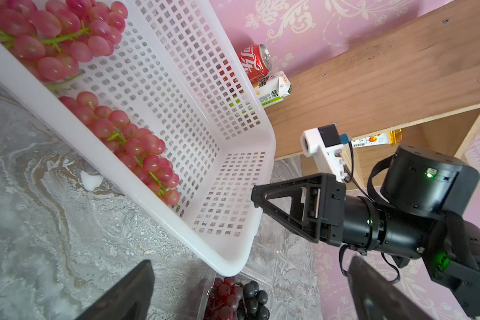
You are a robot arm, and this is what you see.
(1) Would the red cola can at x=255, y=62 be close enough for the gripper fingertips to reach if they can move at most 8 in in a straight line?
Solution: no
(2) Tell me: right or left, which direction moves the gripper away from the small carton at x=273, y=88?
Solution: left
